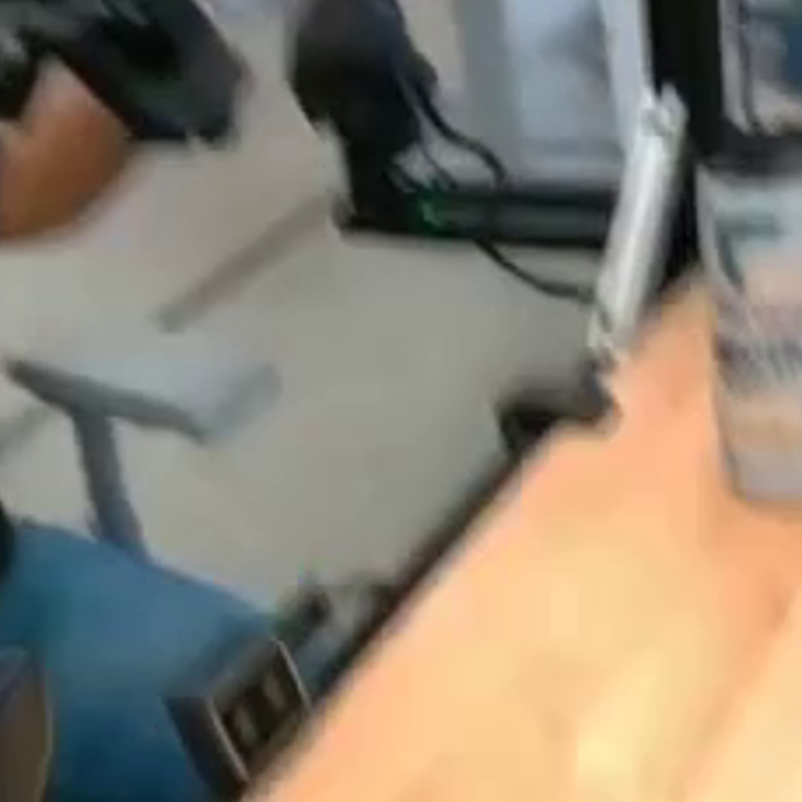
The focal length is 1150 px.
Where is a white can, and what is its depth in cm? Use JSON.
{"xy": [779, 194], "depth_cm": 42.3}
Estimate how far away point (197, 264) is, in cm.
285.6
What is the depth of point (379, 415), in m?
2.134
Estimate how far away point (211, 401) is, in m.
0.834
